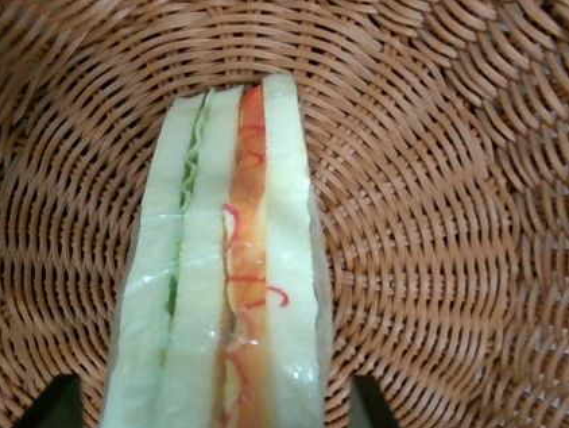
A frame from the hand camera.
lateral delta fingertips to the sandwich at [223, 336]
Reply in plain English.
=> The lateral move that lines the hand up with the sandwich at [223, 336] is 3 millimeters right.
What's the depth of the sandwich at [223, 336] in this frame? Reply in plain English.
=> The scene depth at the sandwich at [223, 336] is 127 millimeters.
